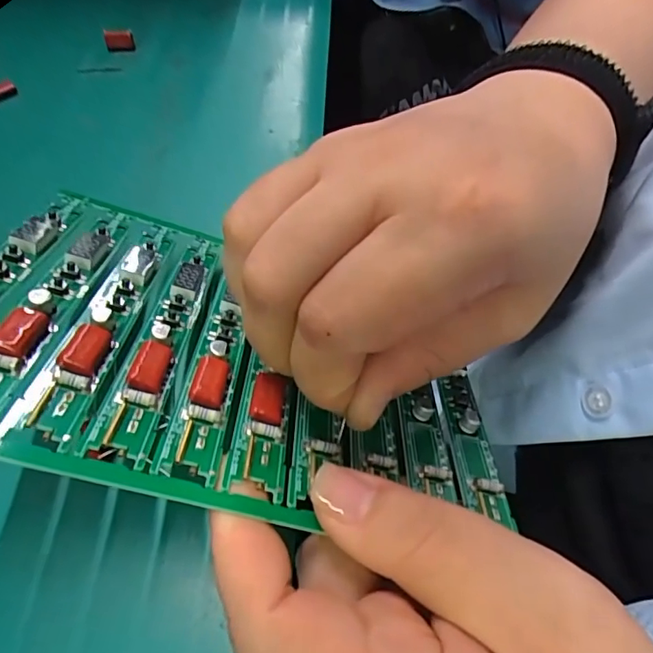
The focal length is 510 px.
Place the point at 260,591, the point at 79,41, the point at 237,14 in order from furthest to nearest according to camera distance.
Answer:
the point at 237,14
the point at 79,41
the point at 260,591

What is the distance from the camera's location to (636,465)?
165mm

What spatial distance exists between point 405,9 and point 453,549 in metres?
0.763

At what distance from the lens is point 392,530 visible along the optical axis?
0.114 m

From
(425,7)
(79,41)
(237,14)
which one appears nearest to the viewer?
(79,41)

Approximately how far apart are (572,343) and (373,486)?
10.5 cm

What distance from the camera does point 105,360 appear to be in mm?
139

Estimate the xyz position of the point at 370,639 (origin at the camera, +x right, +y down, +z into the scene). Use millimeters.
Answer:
(9, 62, 101)

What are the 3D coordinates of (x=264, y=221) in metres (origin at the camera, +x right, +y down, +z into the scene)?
(-0.015, -0.026, 0.125)

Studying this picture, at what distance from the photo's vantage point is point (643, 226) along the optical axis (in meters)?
0.170

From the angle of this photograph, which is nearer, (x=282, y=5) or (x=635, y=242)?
(x=635, y=242)

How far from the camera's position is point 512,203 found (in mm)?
114

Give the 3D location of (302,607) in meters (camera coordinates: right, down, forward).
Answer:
(-0.005, 0.058, 0.106)

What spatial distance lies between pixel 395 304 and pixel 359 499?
0.046 metres

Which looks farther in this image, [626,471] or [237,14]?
[237,14]

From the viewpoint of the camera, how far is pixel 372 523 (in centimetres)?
11.6

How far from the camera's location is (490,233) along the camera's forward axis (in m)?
0.113

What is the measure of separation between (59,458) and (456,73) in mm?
733

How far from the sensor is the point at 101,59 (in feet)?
0.967

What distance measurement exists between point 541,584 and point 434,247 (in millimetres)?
75

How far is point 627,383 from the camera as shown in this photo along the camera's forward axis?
0.168 metres

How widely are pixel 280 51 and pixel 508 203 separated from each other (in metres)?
0.246

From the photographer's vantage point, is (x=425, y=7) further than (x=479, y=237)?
Yes
